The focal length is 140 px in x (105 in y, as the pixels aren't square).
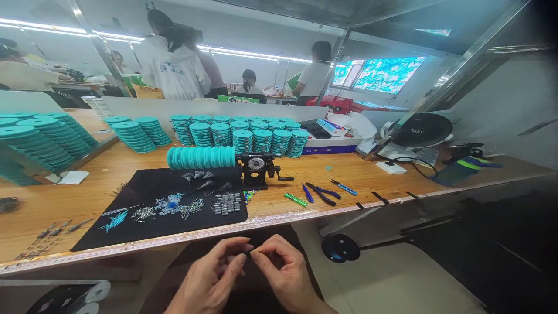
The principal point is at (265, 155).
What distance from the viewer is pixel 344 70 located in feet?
9.031

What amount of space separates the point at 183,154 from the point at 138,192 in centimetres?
25.0

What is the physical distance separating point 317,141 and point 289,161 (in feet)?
0.638

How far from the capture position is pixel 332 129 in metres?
0.671

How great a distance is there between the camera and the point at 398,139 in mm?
690

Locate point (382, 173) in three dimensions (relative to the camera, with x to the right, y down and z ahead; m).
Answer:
(0.554, 0.116, 0.650)

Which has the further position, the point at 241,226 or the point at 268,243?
the point at 241,226

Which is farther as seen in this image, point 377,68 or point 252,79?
point 377,68

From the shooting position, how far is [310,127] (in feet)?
3.875

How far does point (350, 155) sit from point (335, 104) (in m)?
0.675

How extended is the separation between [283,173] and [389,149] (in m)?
0.664

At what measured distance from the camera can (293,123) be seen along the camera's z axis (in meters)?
0.668

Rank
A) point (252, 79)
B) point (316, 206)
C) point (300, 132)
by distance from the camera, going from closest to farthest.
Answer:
point (316, 206) < point (300, 132) < point (252, 79)

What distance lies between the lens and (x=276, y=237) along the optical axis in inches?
10.40

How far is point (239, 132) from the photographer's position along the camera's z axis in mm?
548

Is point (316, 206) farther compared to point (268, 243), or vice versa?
point (316, 206)

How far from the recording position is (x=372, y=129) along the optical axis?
82.2 cm

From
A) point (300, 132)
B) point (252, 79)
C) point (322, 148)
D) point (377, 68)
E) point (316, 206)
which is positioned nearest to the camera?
point (316, 206)

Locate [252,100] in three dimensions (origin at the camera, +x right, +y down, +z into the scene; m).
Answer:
(-0.113, -0.608, 1.163)

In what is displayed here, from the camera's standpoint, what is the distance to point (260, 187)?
1.562ft

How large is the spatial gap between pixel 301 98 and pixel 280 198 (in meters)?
2.019

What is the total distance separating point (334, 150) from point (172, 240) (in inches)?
30.77

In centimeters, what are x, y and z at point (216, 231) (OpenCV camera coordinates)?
(-12.3, 25.4, 34.0)
